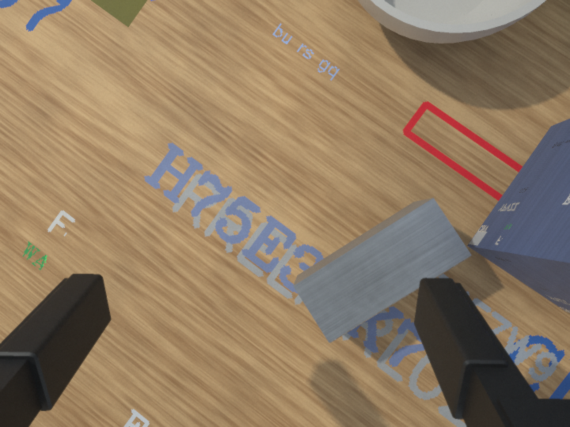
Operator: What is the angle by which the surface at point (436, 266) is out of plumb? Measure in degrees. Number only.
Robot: 90
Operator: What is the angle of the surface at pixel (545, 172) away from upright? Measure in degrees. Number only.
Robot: 0
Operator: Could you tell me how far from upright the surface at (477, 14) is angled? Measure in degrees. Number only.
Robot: 43
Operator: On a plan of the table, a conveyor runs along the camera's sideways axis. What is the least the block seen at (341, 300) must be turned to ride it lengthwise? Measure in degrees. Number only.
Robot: 33
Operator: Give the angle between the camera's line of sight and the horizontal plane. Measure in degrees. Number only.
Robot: 85
